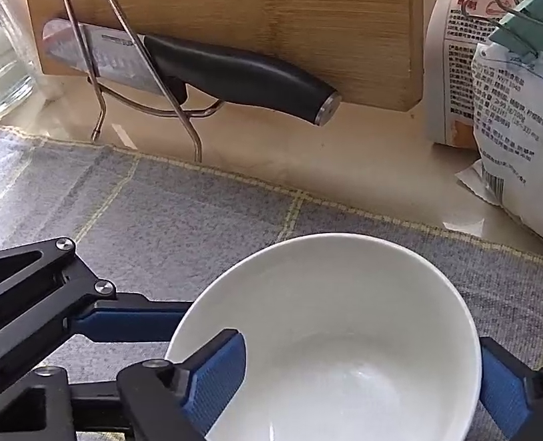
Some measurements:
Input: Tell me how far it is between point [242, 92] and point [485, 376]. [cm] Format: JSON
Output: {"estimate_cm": 18.3}
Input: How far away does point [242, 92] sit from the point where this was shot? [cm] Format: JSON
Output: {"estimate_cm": 24.6}
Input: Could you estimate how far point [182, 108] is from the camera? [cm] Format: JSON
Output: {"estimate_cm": 30.2}
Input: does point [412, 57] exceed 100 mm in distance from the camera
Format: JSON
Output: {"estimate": true}
